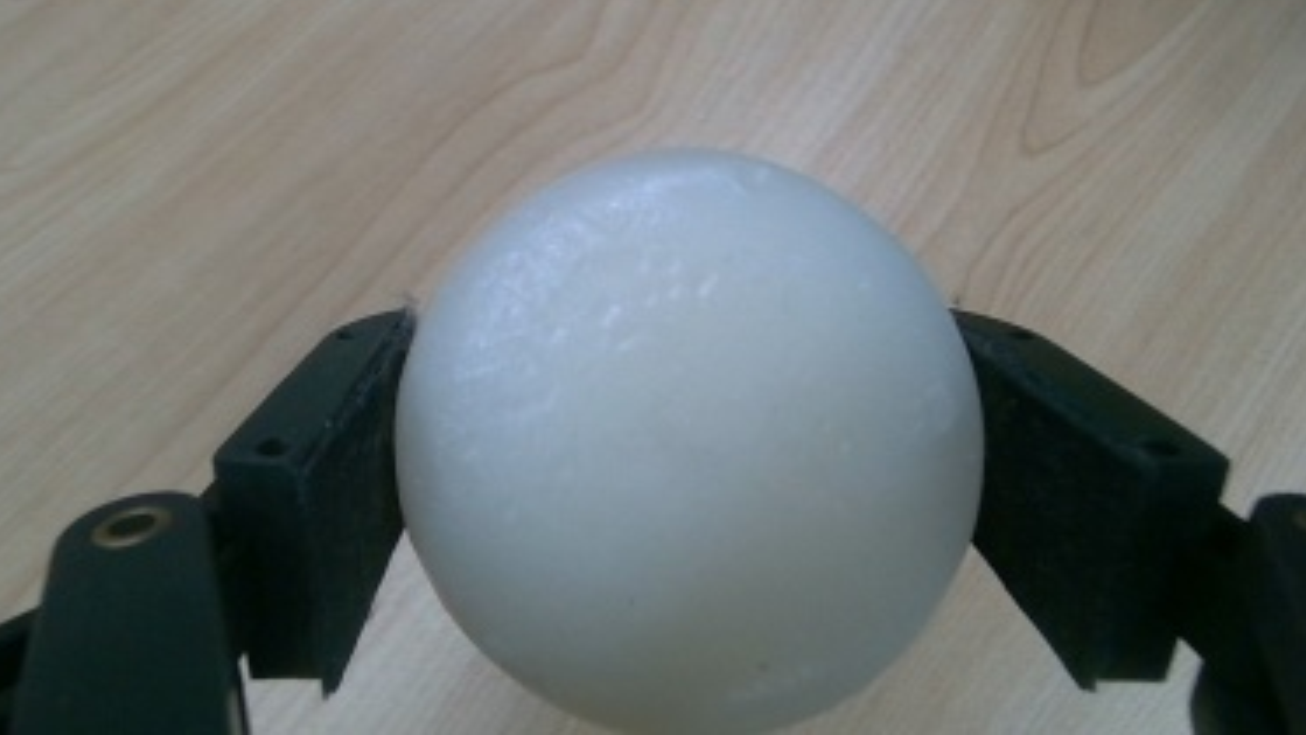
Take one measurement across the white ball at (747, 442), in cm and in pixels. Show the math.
Actual size ≈ 6.3 cm
Opposite edges: (397, 442), (982, 442)
Apparent size = 982 − 397 = 585 px
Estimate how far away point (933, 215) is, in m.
0.20
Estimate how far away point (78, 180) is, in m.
0.22
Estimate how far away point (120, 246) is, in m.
0.21
